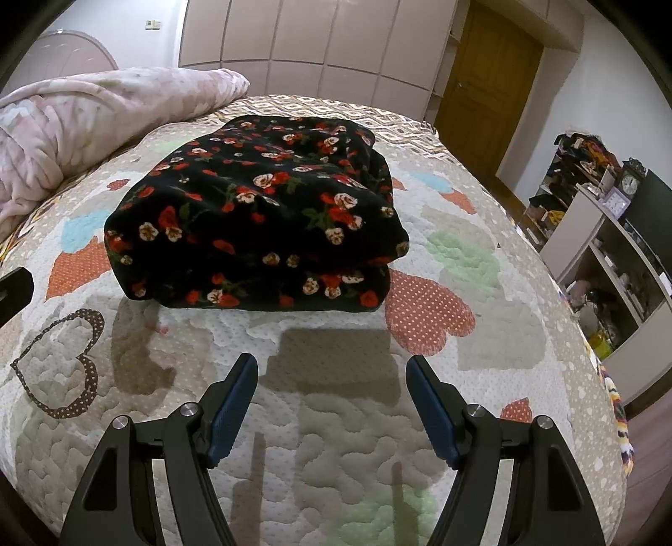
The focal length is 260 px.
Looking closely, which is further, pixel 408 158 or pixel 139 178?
pixel 408 158

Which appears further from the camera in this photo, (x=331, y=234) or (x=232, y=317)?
(x=232, y=317)

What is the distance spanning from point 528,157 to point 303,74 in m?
2.404

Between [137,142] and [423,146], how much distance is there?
2.836 ft

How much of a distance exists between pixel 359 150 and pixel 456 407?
0.249m

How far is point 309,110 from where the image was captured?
0.819 meters

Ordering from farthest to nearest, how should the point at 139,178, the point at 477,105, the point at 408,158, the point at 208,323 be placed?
1. the point at 477,105
2. the point at 408,158
3. the point at 139,178
4. the point at 208,323

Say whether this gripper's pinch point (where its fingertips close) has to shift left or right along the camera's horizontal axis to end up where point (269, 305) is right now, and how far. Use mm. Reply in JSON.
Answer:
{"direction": "left", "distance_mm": 45}

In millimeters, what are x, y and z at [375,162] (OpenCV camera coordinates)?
(47, -137, 253)

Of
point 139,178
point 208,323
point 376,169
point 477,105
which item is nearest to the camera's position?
point 208,323

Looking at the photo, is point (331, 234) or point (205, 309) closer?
point (331, 234)

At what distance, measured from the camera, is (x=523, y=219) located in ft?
6.033

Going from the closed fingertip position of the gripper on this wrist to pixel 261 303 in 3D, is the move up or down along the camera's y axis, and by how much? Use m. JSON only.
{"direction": "up", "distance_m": 0.027}

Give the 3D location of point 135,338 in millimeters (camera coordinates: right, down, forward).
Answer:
(-147, 37, 150)

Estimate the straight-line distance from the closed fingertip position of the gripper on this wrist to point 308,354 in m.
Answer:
0.046

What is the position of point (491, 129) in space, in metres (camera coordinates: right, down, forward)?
(1.799, -1.803, 2.086)

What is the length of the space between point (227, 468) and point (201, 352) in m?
0.079

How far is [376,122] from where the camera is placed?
0.839m

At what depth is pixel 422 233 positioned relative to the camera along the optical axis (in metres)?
0.293

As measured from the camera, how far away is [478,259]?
0.288 meters

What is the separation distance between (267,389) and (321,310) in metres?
0.074

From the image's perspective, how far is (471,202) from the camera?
430mm

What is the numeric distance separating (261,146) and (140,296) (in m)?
0.186

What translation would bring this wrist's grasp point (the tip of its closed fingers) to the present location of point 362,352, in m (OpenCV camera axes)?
(0.021, 0.008, 0.051)

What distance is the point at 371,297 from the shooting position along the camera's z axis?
18.5cm

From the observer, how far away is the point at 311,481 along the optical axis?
0.383 feet

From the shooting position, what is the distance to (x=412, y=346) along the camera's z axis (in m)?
0.190
